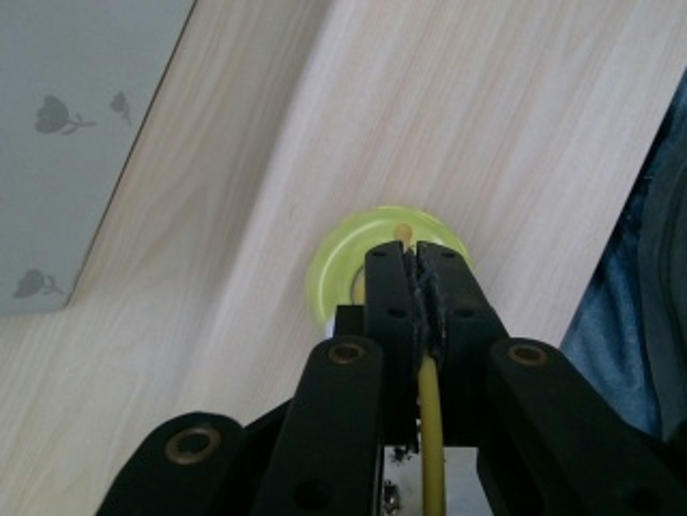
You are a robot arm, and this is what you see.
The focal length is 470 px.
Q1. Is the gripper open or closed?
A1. Nearly closed

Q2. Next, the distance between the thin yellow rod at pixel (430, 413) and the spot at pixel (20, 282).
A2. Estimated: 266 millimeters.

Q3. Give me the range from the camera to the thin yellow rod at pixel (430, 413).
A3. Looks like 79 millimeters.

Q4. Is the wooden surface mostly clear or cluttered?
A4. Mostly clear

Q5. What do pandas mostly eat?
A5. Bamboo

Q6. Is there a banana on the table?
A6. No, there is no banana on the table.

